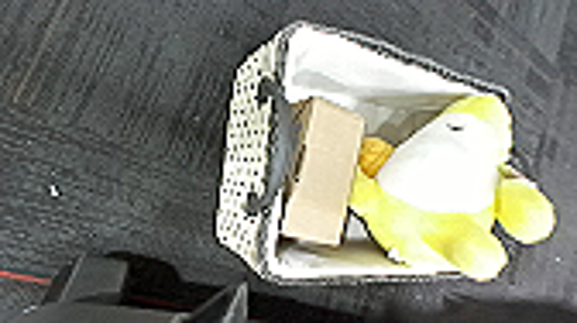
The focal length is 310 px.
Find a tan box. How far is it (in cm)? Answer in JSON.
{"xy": [321, 183], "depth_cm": 36.1}
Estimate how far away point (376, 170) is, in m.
0.440
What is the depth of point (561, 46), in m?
0.863
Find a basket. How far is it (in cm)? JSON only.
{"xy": [321, 60], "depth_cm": 39.4}
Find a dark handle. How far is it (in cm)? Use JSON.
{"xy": [286, 128], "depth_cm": 27.5}
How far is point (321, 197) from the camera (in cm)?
36.1
